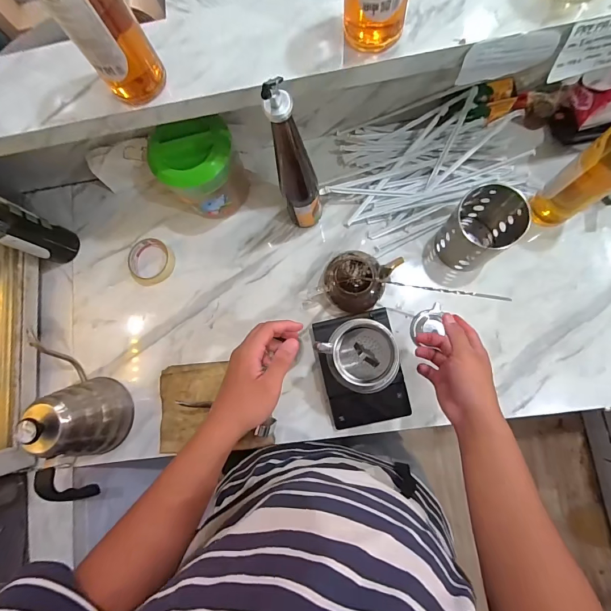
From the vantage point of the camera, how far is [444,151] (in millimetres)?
584

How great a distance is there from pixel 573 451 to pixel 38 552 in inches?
63.85

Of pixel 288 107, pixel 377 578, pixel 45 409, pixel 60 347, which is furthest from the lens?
pixel 60 347

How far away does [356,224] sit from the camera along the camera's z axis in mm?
627

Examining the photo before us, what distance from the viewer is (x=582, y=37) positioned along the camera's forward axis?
0.392m

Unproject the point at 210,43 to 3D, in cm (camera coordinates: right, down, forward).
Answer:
(-12.2, -33.7, 43.3)

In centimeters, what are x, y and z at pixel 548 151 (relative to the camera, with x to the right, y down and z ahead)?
(44.8, -28.3, 62.2)

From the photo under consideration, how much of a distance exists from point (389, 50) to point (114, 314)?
2.076ft

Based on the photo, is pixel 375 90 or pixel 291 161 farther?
pixel 375 90

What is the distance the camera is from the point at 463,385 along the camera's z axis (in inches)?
15.77

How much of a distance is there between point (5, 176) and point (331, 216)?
2.203 ft

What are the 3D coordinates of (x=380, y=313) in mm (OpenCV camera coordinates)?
(126, 13, 570)

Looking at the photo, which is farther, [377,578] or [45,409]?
[45,409]

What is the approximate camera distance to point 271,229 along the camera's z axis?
0.653 meters

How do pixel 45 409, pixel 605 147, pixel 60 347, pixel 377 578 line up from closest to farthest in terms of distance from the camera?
pixel 377 578 < pixel 605 147 < pixel 45 409 < pixel 60 347

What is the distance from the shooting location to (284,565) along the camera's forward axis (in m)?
0.264

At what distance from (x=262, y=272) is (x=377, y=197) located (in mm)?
253

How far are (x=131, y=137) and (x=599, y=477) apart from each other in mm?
1754

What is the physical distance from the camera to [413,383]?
0.571 m

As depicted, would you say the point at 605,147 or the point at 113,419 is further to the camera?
the point at 113,419

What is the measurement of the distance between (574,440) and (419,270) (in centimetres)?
118.7

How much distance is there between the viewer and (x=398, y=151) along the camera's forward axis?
0.613 m

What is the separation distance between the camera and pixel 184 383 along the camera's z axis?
61.2 cm
